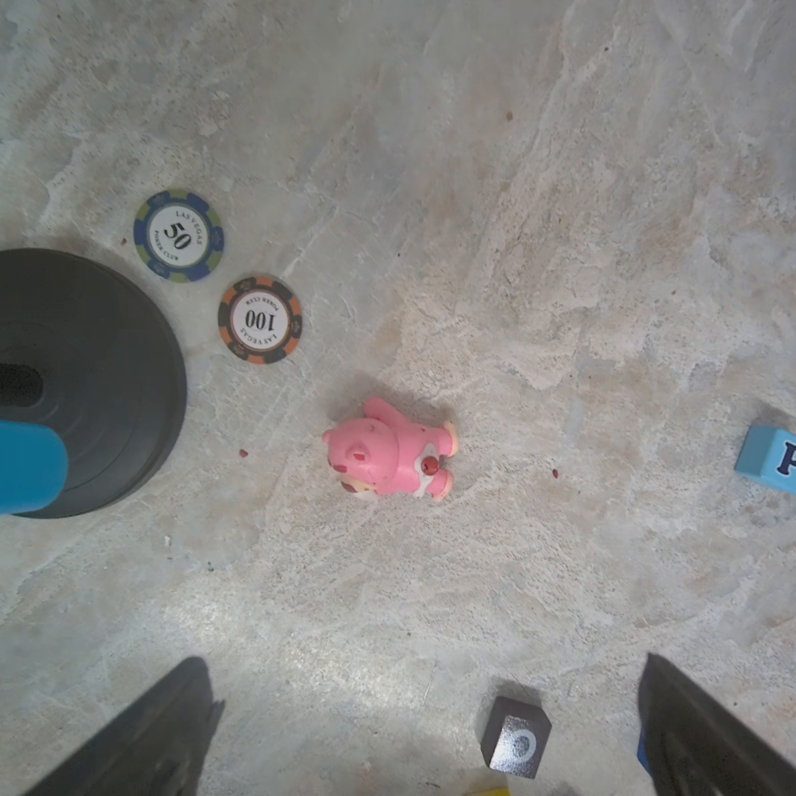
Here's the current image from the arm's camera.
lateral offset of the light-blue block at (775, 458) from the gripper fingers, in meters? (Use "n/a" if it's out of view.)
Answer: 0.190 meters to the right, more or less.
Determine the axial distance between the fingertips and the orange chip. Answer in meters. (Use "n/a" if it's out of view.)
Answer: The orange chip: 0.150 meters.
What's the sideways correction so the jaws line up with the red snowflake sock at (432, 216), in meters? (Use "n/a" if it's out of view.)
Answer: n/a
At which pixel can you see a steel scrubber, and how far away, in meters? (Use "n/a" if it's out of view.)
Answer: n/a
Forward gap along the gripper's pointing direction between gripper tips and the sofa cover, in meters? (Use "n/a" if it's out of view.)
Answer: n/a
